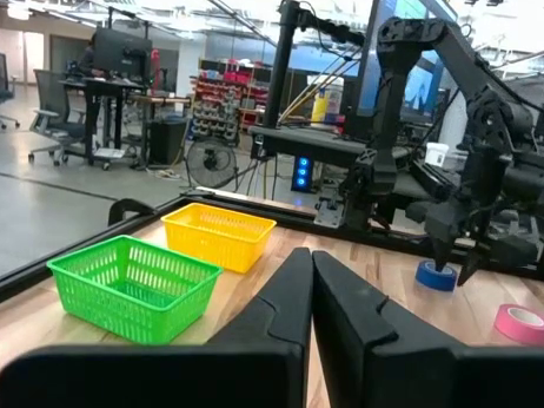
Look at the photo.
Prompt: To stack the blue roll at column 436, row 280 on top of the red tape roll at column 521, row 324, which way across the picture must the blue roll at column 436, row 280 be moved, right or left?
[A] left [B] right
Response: [B]

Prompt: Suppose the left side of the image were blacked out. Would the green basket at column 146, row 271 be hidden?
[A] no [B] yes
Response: [B]

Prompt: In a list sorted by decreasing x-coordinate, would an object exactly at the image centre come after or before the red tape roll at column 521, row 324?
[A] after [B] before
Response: [A]

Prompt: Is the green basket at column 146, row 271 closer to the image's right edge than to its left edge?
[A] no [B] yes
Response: [A]

